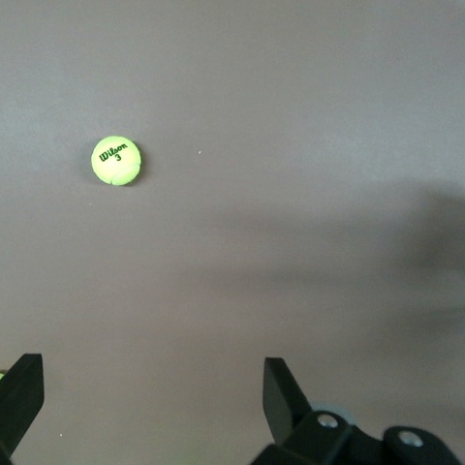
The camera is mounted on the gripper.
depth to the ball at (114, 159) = 51 cm
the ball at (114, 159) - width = 7 cm
